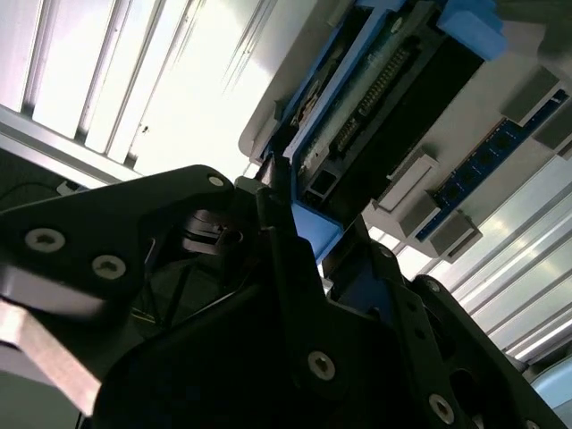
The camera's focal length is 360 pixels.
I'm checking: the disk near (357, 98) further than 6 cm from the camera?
yep
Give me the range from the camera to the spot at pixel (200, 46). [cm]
23.9
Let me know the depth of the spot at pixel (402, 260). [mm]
333
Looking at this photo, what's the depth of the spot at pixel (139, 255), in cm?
7.1
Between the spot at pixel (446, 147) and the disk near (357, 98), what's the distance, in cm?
18.0
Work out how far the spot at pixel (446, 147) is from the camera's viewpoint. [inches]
10.4
